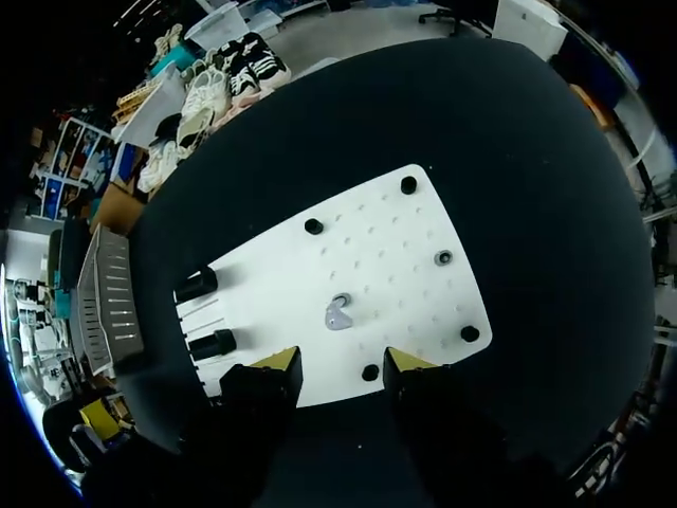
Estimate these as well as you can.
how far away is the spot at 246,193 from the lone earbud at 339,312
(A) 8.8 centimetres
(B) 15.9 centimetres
B
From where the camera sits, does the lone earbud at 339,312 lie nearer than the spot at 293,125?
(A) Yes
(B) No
A
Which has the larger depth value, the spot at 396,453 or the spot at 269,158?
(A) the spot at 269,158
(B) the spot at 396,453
A
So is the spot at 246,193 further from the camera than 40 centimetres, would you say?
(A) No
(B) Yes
A
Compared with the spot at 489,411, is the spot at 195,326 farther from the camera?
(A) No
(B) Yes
B
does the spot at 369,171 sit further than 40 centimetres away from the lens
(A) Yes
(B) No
B
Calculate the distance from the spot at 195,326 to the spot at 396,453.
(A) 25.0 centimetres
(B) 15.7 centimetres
A
